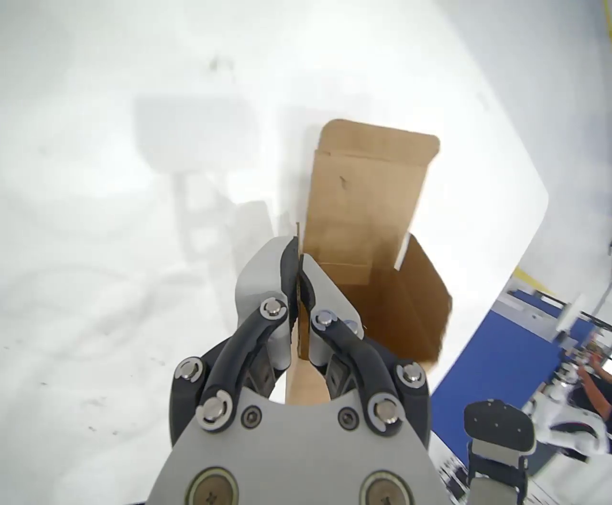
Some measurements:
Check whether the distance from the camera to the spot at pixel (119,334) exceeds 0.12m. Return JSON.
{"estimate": true}
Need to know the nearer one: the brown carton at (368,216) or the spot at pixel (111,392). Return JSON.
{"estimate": "brown carton at (368,216)"}
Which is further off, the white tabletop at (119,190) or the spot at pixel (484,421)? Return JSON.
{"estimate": "spot at pixel (484,421)"}
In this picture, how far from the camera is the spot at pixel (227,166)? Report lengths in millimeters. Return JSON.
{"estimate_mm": 153}
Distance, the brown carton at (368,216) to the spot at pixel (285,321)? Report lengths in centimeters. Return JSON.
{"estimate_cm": 9.9}
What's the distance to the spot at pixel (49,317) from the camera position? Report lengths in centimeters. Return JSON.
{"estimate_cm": 14.0}
